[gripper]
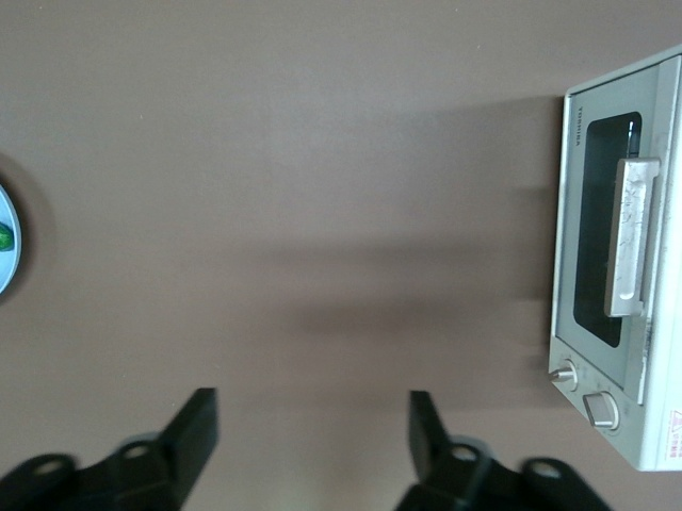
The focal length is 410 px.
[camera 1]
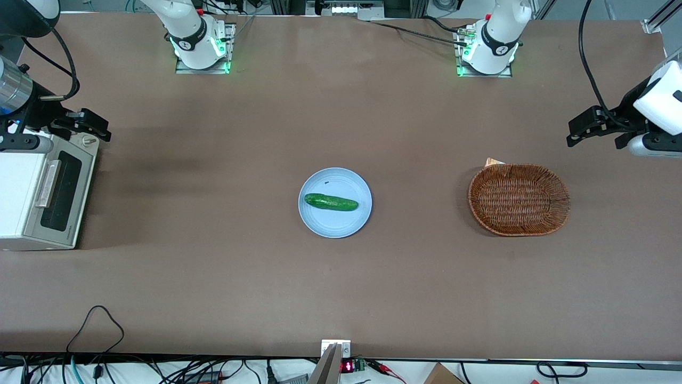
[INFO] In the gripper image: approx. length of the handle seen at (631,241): 13.4 cm.
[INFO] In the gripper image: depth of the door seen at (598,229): 42.1 cm.
